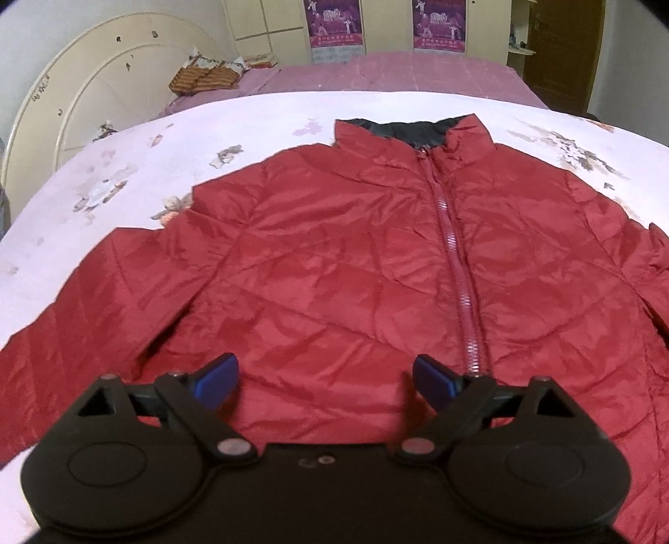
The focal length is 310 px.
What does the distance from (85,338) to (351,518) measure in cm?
25.6

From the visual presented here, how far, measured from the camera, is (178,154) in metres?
0.399

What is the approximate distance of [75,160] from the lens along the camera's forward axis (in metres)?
0.517

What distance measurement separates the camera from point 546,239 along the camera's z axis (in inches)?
8.55

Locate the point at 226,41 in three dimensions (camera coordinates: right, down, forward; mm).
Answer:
(-731, -1742, 1642)

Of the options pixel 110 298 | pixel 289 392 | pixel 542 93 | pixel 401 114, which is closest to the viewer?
pixel 289 392

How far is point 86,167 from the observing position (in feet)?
1.514

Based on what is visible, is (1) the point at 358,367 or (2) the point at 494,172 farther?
(2) the point at 494,172

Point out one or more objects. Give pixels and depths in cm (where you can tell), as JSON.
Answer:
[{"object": "zipper", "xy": [460, 272], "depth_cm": 20.9}, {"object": "white floral bed sheet", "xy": [125, 176], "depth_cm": 39.3}, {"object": "cream headboard", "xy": [84, 104]}, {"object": "red quilted jacket", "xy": [356, 260], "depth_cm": 22.3}]

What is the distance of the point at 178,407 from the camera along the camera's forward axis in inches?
2.92

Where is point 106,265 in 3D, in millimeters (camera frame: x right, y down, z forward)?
(-199, -17, 228)

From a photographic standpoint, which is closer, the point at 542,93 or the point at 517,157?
the point at 517,157

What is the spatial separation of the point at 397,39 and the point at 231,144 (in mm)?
2103

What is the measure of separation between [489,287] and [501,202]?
3.78 inches

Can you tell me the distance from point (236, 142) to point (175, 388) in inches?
15.56

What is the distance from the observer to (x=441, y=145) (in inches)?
12.35

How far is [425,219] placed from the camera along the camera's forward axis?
9.46 inches

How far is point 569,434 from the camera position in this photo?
5.1cm
